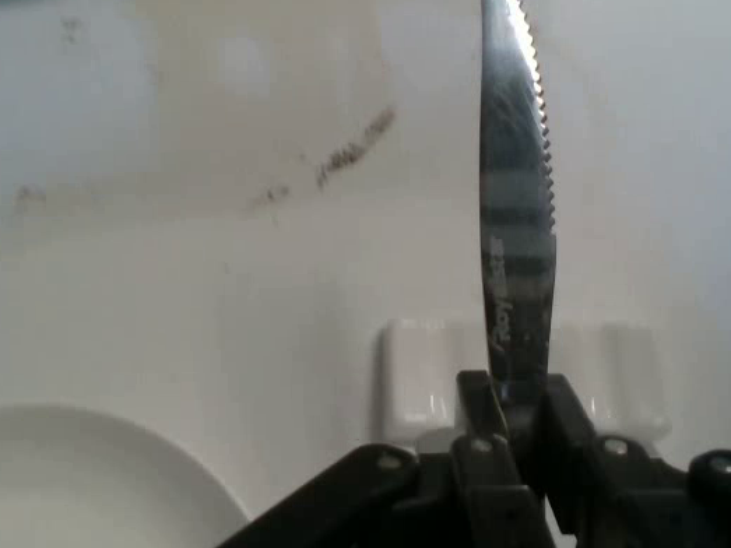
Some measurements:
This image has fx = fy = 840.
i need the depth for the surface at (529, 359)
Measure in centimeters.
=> 17.1 centimeters
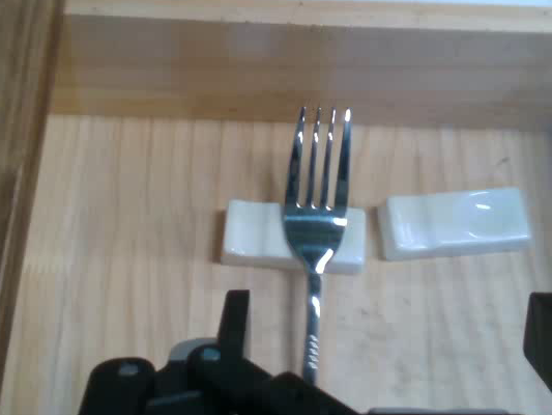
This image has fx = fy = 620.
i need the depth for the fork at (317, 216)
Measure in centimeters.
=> 32.1 centimeters
